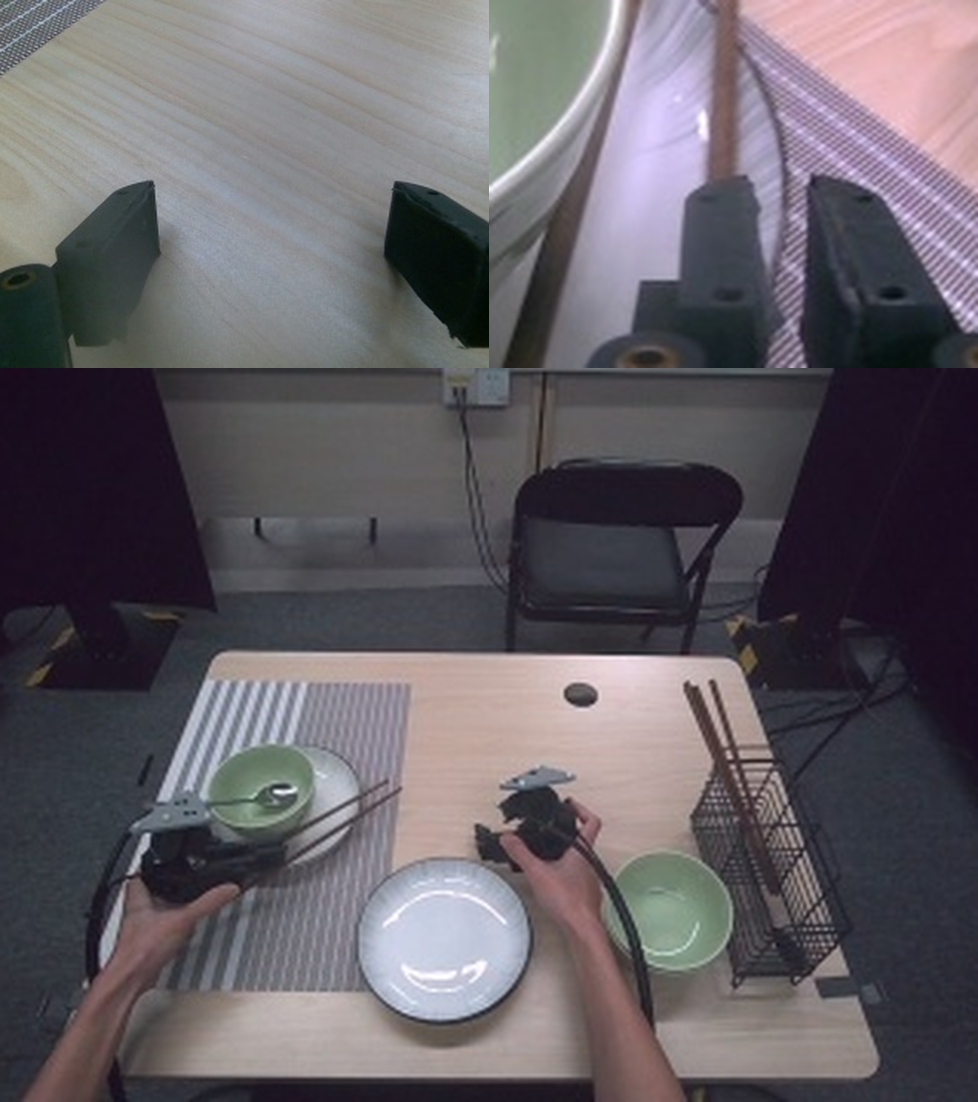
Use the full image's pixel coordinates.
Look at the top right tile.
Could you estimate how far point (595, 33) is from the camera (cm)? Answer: 11.8 cm
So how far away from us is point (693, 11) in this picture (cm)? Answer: 19.1 cm
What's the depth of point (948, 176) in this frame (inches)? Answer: 8.6 in
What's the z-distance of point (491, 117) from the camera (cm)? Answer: 15.8 cm
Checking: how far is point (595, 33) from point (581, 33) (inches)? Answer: 0.3 in
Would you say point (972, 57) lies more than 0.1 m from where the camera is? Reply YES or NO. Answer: YES
